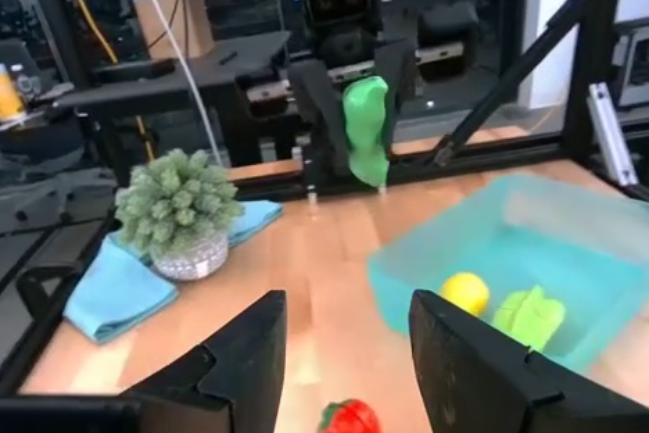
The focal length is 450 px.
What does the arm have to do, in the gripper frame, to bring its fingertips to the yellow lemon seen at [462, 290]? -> Right 13.2 cm / down 13.4 cm / forward 26.8 cm
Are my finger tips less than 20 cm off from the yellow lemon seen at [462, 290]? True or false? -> False
